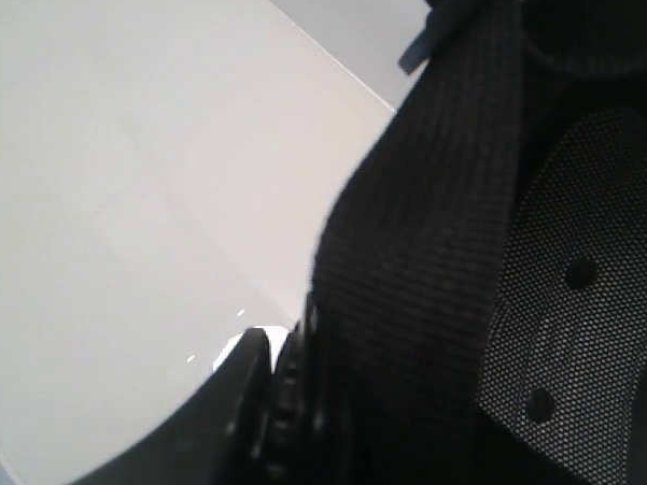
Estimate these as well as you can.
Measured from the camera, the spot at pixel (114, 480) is 0.065 metres away.
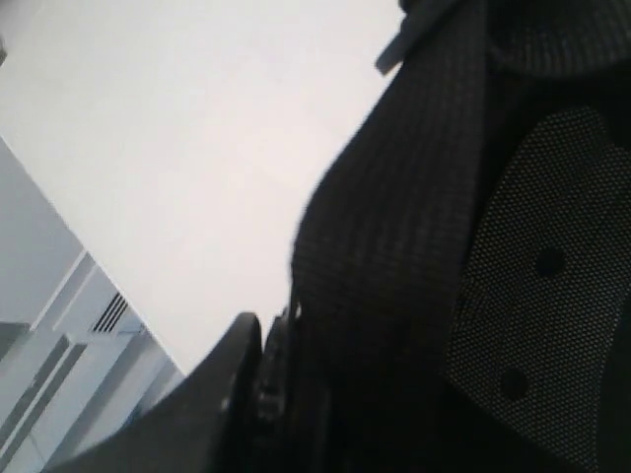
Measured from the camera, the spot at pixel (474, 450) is 0.064 metres away.
